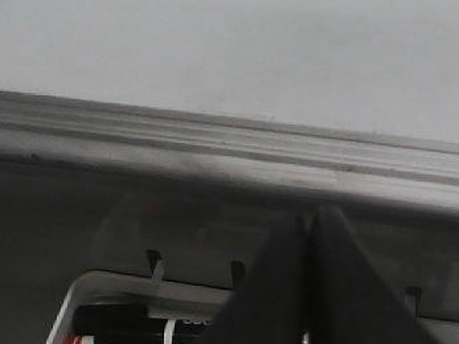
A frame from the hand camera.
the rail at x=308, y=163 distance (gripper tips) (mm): 88
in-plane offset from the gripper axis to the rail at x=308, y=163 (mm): left by 1, down by 24
